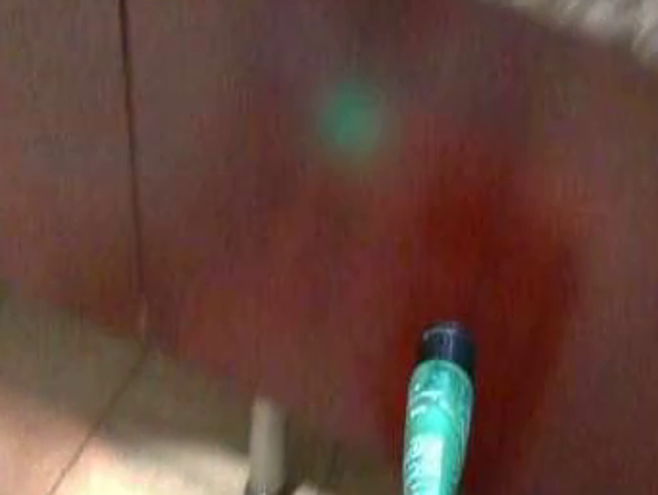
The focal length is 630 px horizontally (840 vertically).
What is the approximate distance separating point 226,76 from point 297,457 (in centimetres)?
46.8

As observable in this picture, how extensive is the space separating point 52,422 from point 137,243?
1.084 ft

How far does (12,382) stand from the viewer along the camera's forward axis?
0.887m

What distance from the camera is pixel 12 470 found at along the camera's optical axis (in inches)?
31.49

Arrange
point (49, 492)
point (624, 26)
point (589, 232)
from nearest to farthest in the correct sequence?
point (624, 26)
point (589, 232)
point (49, 492)

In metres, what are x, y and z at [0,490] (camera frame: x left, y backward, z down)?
(0.397, -0.783, 0.223)

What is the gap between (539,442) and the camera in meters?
0.561

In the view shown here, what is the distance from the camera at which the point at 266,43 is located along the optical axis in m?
0.502

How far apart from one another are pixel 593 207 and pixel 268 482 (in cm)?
49.1

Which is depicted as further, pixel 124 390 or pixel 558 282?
pixel 124 390

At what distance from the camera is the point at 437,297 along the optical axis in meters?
0.537

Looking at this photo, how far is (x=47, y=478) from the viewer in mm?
800

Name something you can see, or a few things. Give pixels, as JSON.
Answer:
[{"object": "dark green tube", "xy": [437, 445]}]

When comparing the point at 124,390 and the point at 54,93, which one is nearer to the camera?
the point at 54,93

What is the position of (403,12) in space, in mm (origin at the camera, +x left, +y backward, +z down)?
(-54, -454, -123)

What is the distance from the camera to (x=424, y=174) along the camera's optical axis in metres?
0.496

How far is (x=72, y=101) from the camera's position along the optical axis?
1.939 ft

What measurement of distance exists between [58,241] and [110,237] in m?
0.068
